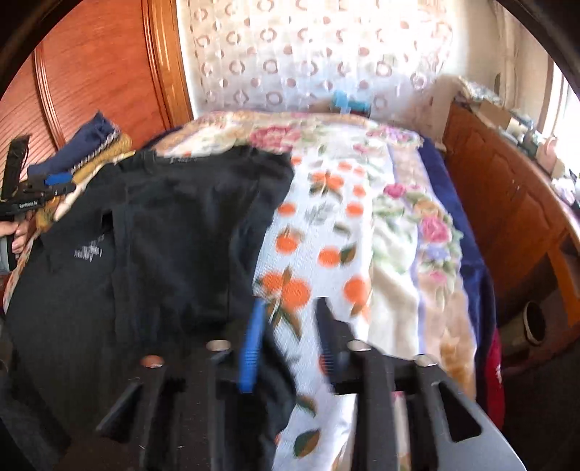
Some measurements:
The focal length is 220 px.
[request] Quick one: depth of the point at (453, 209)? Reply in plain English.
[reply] Seen from the camera, the point at (453, 209) lies at a depth of 590 millimetres.
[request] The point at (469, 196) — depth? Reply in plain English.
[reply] The z-distance from the camera to the point at (469, 196) is 1066 millimetres.
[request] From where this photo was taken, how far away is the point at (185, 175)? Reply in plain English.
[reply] The camera is separated from the point at (185, 175) by 252 millimetres.
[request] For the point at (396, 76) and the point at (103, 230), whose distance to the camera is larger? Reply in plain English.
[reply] Of the point at (396, 76) and the point at (103, 230), the one with the larger depth is the point at (396, 76).
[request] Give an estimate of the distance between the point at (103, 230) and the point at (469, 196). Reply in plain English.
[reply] A straight line from the point at (103, 230) to the point at (469, 196) would be 1638 millimetres long.
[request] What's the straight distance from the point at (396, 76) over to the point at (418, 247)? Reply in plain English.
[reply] The Euclidean distance from the point at (396, 76) to the point at (418, 247) measures 1538 millimetres.
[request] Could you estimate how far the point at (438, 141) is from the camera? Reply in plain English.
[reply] The point at (438, 141) has a depth from the camera of 1436 millimetres.
